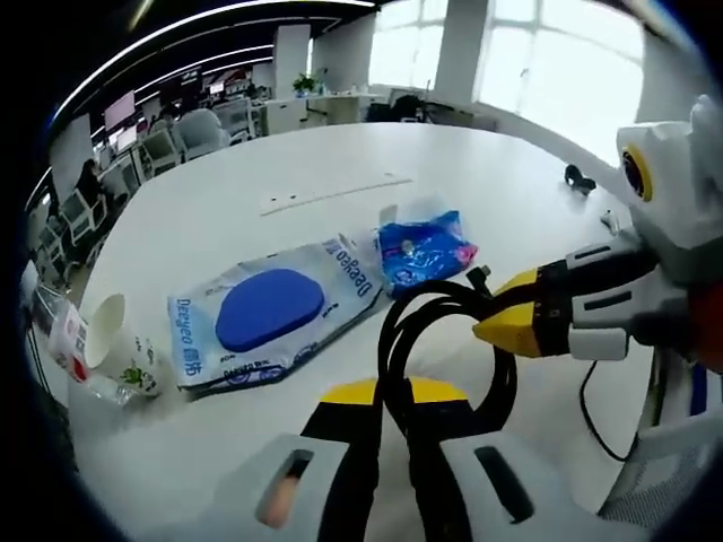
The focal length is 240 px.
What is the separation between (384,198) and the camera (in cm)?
38.4

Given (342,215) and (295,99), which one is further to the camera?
(295,99)

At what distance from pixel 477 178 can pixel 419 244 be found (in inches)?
13.96

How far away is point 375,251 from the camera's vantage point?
0.245 metres

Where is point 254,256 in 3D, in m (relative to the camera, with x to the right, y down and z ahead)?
(-0.160, -0.027, 0.263)

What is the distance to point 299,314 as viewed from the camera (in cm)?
20.1

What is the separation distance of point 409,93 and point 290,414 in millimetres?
3016

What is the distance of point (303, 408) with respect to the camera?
0.157 m

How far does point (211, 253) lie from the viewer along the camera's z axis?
0.854 feet

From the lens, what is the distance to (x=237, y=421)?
0.452ft

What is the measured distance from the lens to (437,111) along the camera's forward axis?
81.59 inches

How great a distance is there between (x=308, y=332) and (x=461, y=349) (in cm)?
13.8

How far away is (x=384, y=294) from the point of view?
24.3cm

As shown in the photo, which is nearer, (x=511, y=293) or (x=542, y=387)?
(x=511, y=293)

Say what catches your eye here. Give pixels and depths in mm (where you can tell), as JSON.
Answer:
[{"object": "white table", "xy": [338, 158], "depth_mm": 509}, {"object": "thin black wire", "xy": [591, 425]}, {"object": "small blue packet", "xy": [424, 251], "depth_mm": 273}, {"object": "crumpled plastic bottle", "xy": [77, 351]}, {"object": "tipped paper cup", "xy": [104, 328]}, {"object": "coiled black cable", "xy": [444, 296]}]

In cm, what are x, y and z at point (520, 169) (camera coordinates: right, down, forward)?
(45.9, -36.9, 65.9)

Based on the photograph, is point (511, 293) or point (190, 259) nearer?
point (511, 293)

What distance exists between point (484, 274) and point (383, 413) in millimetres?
126
